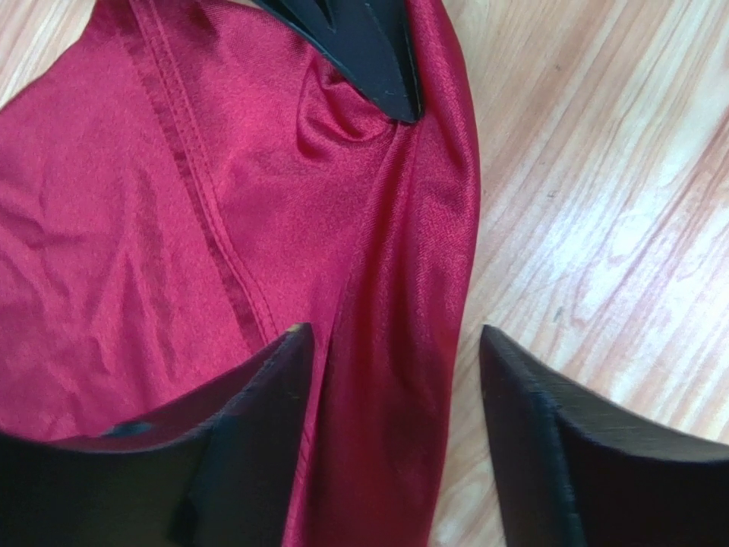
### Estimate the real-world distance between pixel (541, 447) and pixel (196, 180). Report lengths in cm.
approx. 17.2 cm

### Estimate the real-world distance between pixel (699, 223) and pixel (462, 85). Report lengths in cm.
approx. 9.1 cm

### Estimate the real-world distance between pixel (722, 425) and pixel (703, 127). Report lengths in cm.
approx. 9.8 cm

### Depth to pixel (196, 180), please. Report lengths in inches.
approx. 8.1 in

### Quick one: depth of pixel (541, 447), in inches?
approx. 3.3 in

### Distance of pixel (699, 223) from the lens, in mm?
approx. 155 mm

